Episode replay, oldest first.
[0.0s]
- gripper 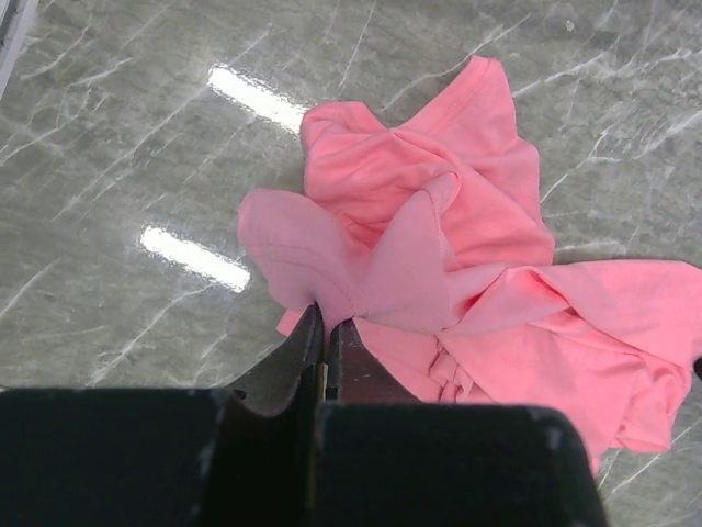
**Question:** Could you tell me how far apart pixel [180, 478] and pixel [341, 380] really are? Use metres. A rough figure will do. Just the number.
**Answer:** 0.06

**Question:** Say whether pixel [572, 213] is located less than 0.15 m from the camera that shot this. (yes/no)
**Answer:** No

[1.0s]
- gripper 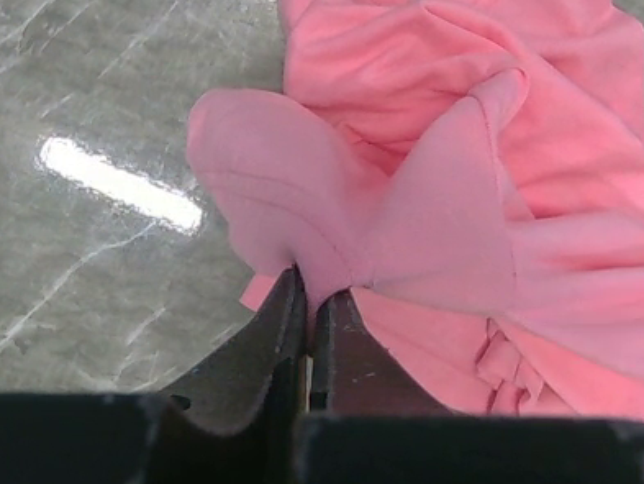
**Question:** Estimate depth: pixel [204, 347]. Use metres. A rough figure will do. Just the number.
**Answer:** 0.34

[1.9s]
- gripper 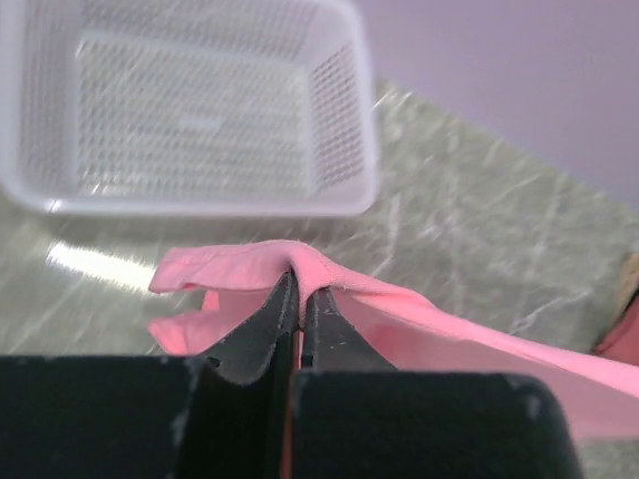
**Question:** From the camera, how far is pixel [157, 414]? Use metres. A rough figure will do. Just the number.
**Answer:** 0.03

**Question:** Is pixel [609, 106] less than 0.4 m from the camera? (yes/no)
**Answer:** No

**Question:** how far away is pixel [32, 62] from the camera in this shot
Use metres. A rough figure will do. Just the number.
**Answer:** 0.39

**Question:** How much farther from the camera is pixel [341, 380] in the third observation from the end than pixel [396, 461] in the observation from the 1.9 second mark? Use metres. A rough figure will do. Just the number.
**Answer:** 0.06

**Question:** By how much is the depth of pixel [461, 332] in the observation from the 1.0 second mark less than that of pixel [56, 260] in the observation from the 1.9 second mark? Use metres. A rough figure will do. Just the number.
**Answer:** 0.10

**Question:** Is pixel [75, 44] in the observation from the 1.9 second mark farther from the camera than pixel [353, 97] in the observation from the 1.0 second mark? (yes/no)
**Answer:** Yes

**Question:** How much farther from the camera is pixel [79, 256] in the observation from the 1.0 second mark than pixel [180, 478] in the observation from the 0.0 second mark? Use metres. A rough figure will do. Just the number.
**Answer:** 0.29

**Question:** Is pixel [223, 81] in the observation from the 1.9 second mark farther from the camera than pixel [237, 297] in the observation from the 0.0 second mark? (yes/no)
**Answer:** Yes

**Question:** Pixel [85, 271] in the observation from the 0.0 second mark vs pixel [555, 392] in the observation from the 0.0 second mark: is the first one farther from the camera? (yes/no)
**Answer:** No

